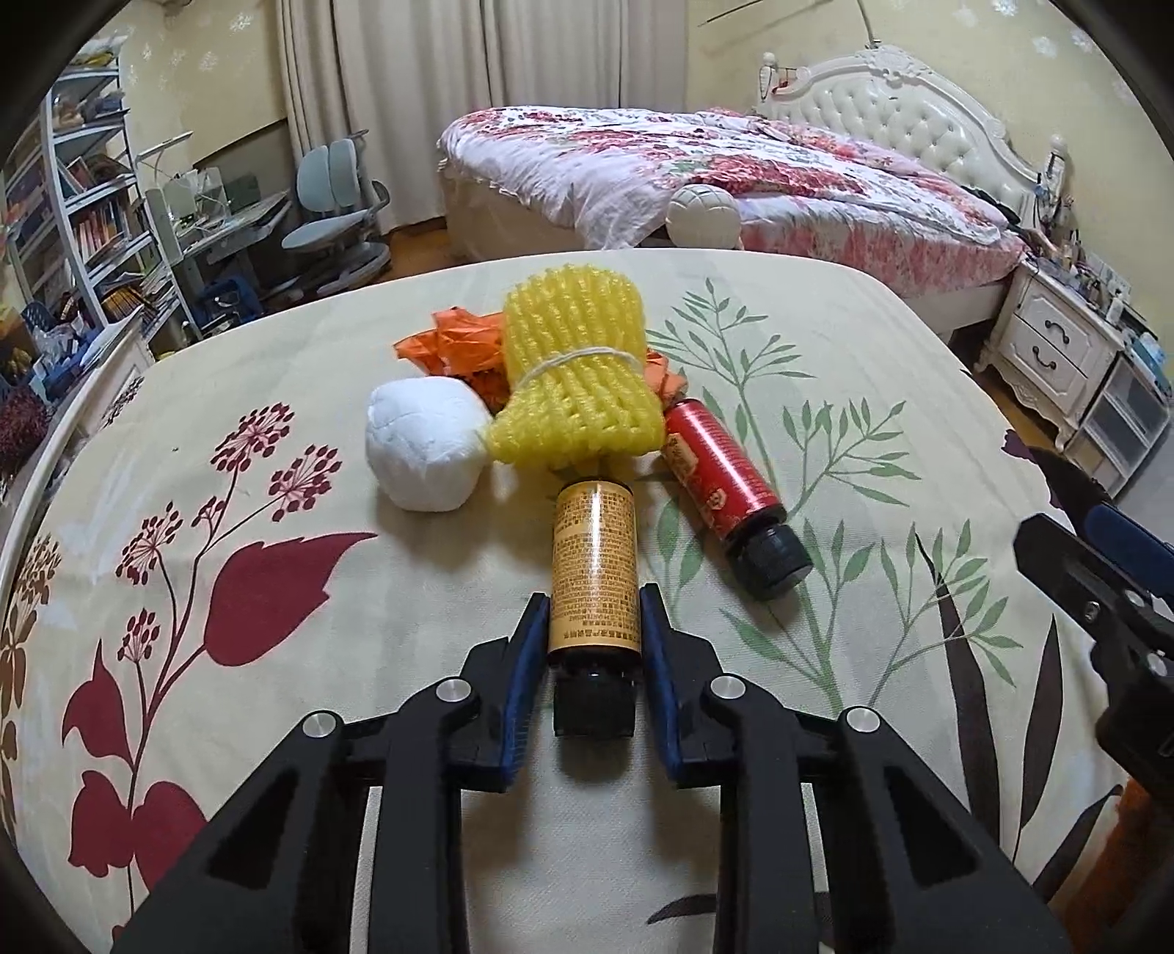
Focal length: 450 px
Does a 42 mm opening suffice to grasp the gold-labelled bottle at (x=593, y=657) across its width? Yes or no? Yes
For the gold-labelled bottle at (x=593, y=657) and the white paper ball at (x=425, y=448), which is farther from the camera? The farther one is the white paper ball.
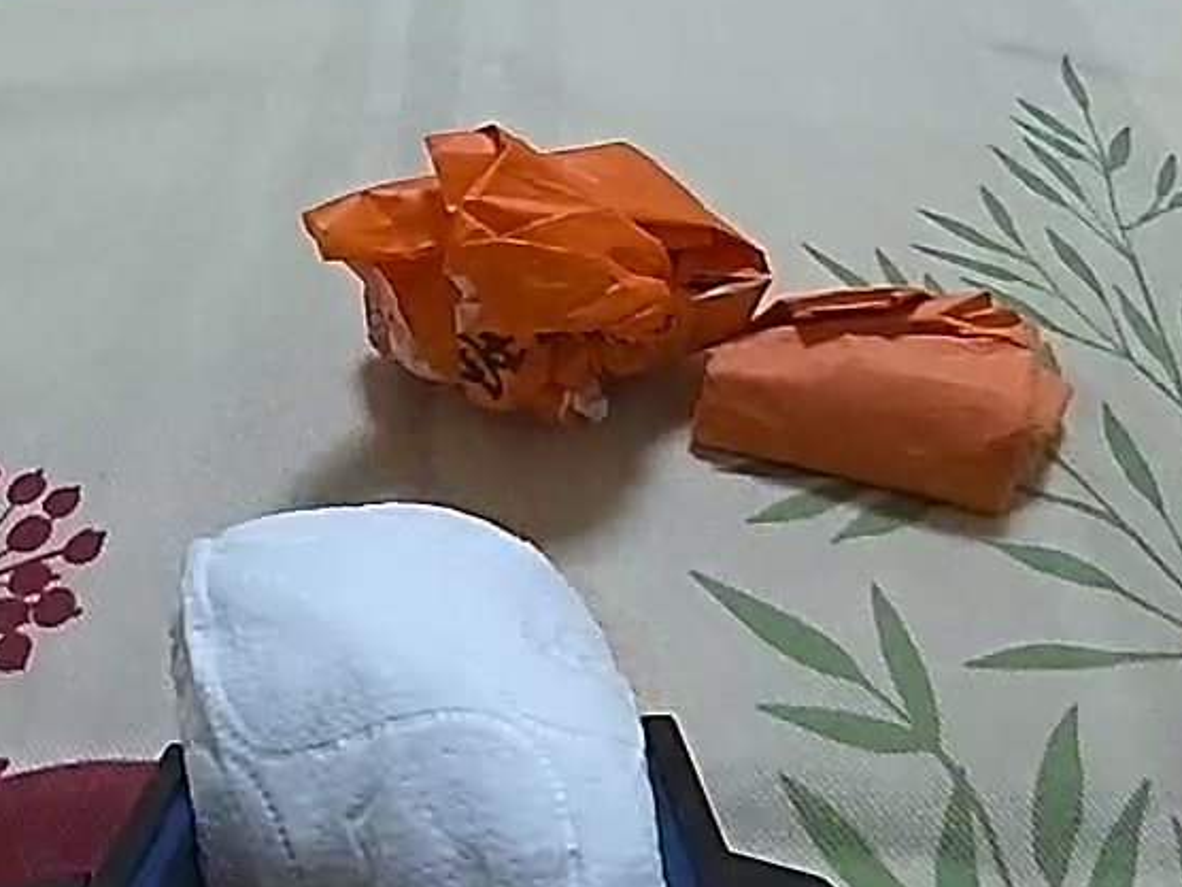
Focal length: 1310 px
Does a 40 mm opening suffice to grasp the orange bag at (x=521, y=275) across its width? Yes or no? No
